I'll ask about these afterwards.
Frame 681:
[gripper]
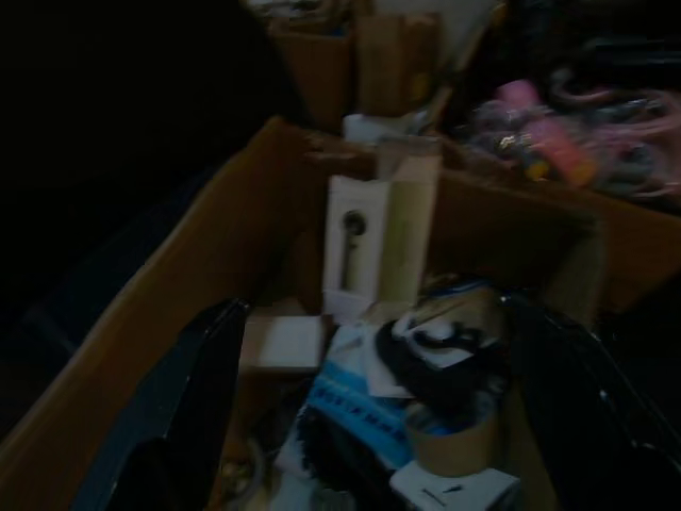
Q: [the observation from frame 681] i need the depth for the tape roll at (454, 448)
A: I'd say 325 mm.
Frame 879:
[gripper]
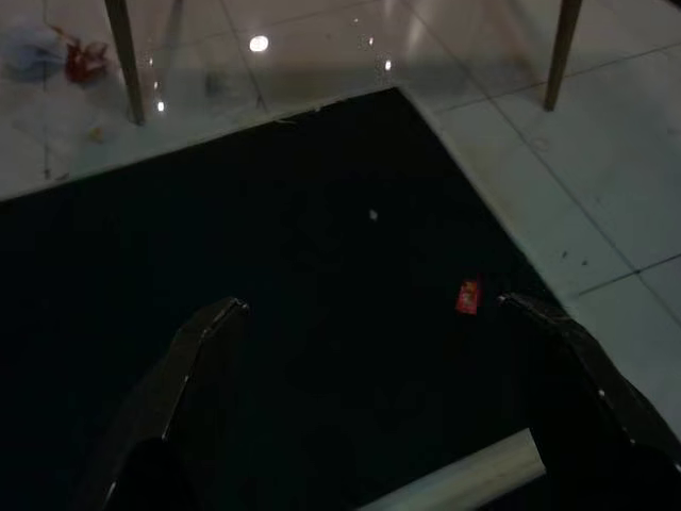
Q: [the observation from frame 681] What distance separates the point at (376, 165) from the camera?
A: It's 367 mm away.
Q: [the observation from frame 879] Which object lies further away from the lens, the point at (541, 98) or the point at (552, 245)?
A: The farther one is the point at (541, 98).
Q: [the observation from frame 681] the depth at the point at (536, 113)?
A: I'd estimate 689 mm.
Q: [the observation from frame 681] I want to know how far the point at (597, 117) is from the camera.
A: The camera is 733 mm from the point at (597, 117).
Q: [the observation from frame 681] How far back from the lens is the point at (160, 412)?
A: 70 mm.
